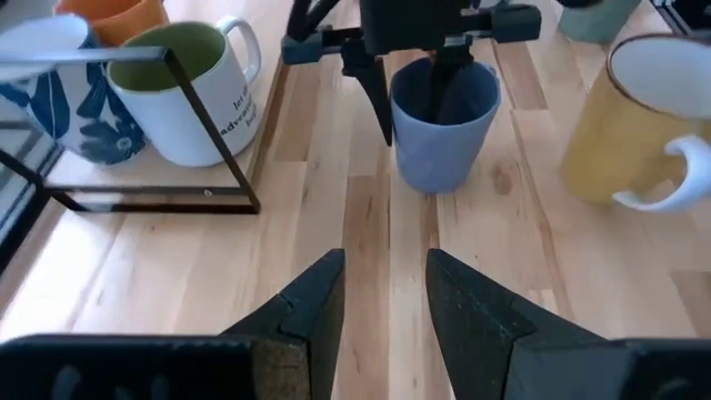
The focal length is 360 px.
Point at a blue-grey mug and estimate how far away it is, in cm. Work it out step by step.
Position in the image: (438, 140)
Endpoints: (393, 125), (490, 125)
Apparent size = 490 - 393 = 97 px
Real size ≈ 7.4 cm
Distance = focal length · real size / apparent size = 360 · 7.4 / 97 = 27.5 cm
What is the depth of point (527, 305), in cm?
7.1
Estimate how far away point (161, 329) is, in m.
0.29
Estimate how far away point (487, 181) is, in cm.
35.2
